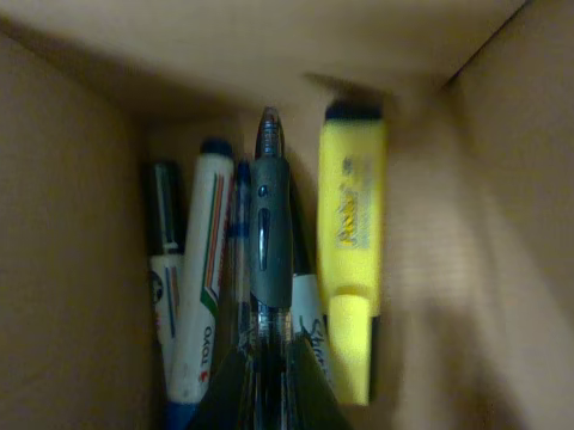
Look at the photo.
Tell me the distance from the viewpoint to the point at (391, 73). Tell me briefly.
Maybe 144 mm.
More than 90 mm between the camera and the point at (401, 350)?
Yes
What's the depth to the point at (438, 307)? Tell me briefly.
Close to 166 mm.
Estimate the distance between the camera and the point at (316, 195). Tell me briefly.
Looks like 169 mm.
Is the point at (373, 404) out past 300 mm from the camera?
No
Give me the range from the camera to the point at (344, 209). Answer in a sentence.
Its depth is about 155 mm.
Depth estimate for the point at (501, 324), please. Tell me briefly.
Approximately 163 mm.
